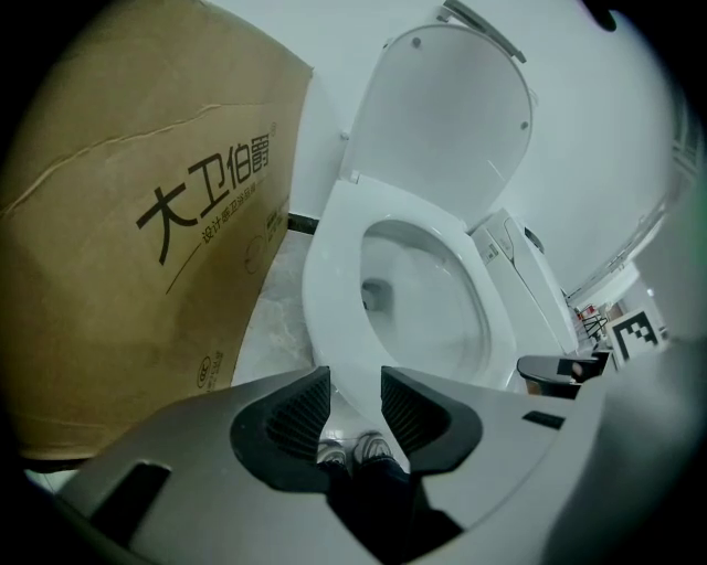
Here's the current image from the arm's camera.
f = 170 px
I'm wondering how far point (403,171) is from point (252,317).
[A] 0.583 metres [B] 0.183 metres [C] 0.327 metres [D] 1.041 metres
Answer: A
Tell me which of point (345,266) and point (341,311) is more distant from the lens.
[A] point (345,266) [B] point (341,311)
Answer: A
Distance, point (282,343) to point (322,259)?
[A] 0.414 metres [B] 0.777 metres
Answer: A
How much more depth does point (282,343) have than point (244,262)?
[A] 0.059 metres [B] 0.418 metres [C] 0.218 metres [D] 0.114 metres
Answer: D
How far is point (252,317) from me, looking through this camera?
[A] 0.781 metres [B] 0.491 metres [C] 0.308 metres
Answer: B
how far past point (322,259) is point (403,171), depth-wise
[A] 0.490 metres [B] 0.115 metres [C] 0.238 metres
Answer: B
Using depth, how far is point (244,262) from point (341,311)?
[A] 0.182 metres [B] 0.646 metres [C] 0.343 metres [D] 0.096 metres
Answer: C
